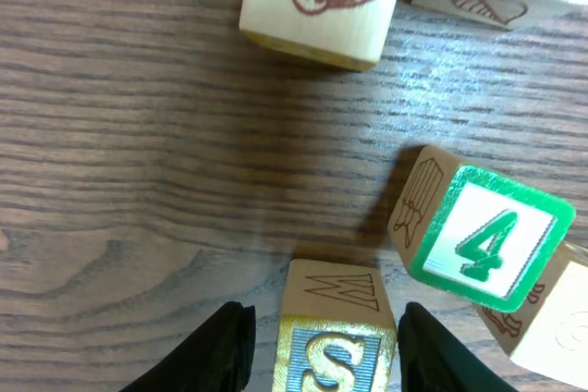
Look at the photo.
For alignment with the green-faced cube near (478, 228), what lateral step should the arm take (centimetres)? Answer in a sentence.
Laterally, the green-faced cube near (478, 228) lies away from the gripper tips by 3.8 cm to the right.
